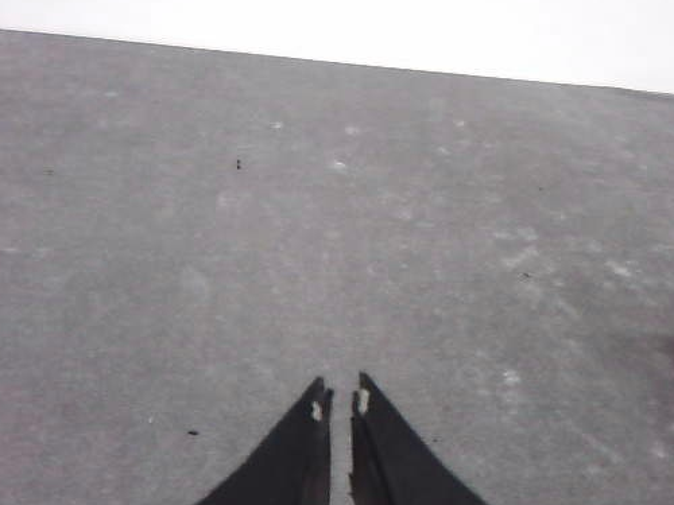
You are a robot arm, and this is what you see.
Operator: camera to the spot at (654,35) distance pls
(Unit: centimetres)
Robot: 72.1
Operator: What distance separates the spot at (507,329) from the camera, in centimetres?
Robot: 33.4
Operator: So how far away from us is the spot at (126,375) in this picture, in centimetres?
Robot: 27.4
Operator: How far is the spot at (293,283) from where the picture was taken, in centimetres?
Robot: 34.5
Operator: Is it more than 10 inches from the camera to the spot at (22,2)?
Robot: Yes.
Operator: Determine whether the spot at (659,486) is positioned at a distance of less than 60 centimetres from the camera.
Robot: Yes.
